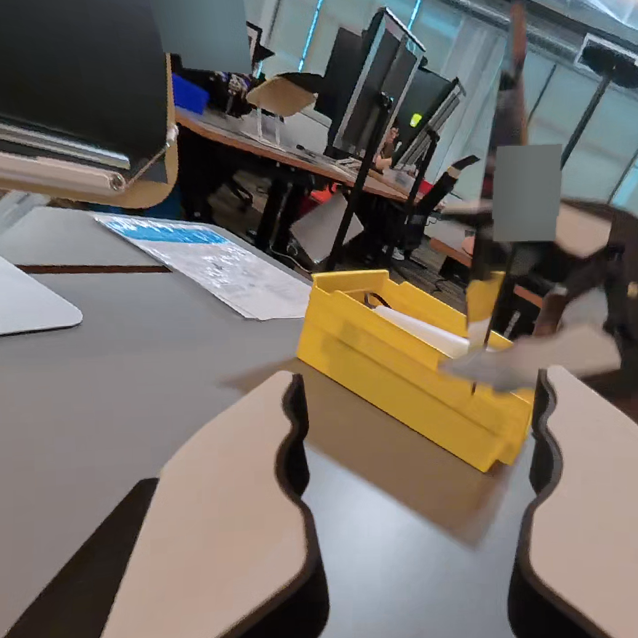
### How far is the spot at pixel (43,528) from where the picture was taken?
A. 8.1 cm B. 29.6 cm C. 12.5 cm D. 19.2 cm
B. 29.6 cm

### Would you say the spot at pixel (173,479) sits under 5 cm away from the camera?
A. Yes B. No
B. No

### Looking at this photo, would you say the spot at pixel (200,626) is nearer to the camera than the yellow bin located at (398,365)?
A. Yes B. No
A. Yes

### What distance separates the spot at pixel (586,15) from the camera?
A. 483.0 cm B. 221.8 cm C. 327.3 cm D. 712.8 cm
A. 483.0 cm

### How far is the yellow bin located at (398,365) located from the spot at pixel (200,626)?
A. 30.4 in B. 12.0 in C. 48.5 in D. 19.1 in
D. 19.1 in

